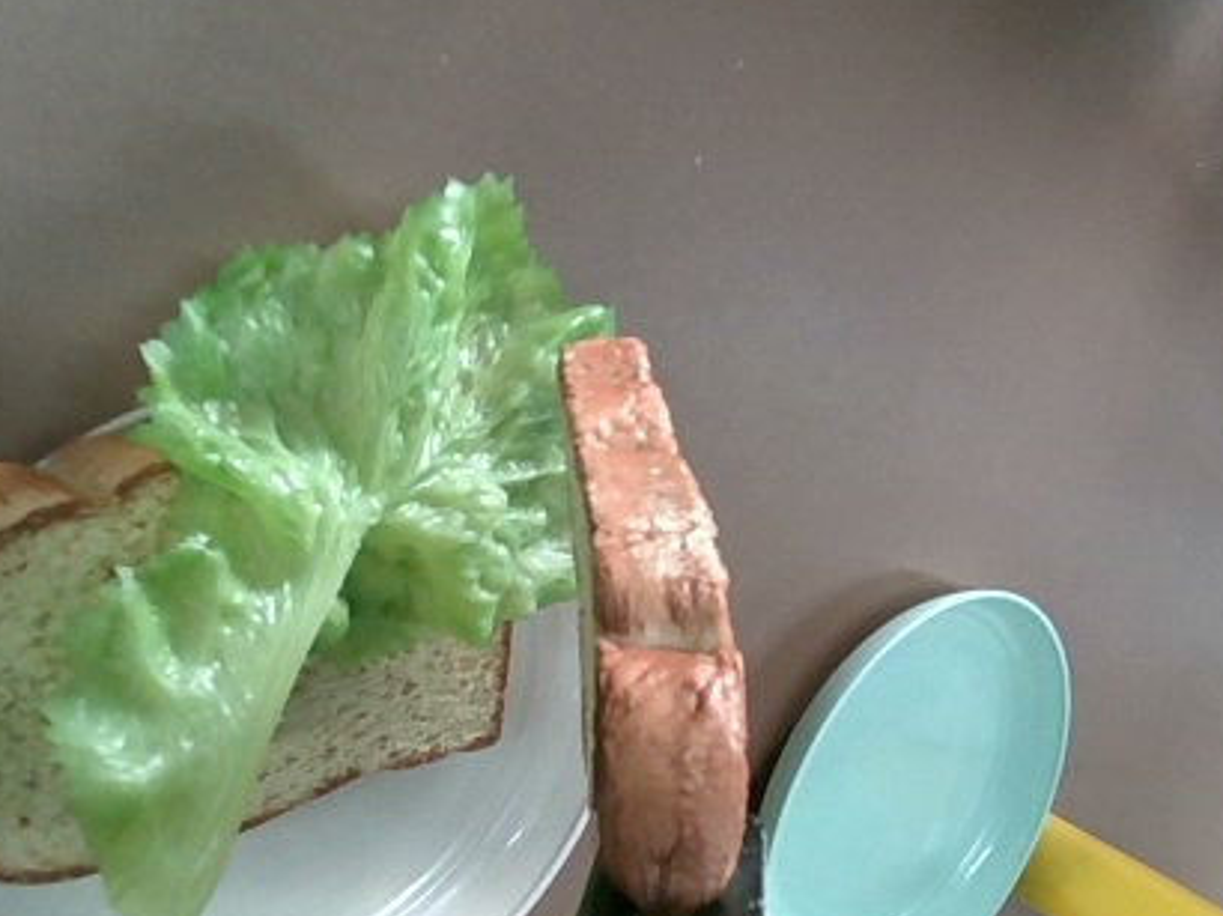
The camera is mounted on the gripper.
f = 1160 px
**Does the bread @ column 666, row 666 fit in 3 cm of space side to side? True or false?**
true

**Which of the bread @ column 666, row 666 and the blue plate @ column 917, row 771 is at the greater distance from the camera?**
The blue plate is further away.

